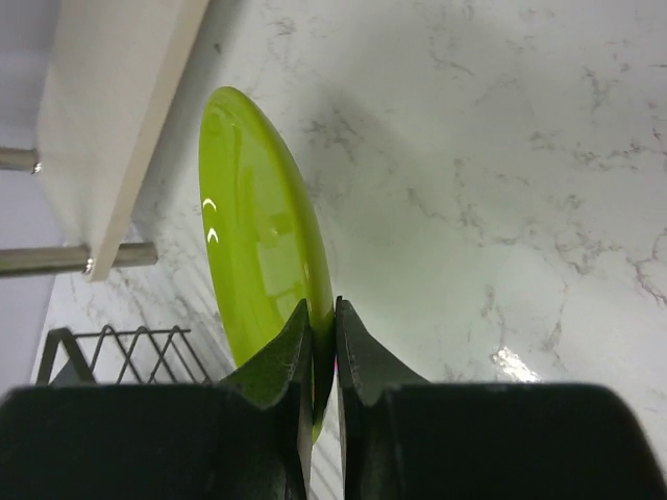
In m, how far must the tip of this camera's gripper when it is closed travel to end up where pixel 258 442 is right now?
0.106

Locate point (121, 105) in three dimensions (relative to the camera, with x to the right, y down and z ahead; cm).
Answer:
(-16.8, -11.6, 32.3)

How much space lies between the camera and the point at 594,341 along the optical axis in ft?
0.601

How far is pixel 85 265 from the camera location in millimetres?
372

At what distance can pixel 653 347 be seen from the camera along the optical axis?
170 mm

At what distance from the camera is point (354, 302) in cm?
26.6

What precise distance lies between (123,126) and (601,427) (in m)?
0.364

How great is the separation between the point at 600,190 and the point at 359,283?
0.462 ft

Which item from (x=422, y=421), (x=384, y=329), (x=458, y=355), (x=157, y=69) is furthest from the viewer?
(x=157, y=69)

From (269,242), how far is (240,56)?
189 mm

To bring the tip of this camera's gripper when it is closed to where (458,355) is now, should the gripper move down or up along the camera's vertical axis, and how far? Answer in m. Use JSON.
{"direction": "down", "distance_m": 0.037}

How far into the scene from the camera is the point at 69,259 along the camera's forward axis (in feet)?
1.182

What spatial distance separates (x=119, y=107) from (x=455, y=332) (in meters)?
0.306

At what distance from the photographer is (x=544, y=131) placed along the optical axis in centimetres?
18.9

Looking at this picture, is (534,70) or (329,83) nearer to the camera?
(534,70)

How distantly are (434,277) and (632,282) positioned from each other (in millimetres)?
91

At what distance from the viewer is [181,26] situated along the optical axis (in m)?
0.275

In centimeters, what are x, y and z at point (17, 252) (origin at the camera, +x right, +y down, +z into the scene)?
(-25.9, 0.1, 33.2)

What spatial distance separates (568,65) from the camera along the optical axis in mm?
180

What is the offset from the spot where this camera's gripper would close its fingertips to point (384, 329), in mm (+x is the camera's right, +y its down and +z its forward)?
(35, 28, 105)

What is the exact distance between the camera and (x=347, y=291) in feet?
0.884

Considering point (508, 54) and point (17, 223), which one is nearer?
point (508, 54)

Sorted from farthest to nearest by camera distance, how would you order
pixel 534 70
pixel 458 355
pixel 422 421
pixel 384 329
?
pixel 384 329 → pixel 458 355 → pixel 534 70 → pixel 422 421

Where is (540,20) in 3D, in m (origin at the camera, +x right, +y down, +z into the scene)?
(0.096, -0.106, 0.186)

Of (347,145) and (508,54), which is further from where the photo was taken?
(347,145)

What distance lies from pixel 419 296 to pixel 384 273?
2.6 cm

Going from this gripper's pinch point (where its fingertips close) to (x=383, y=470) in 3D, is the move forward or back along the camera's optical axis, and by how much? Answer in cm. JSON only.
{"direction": "back", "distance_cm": 10.8}
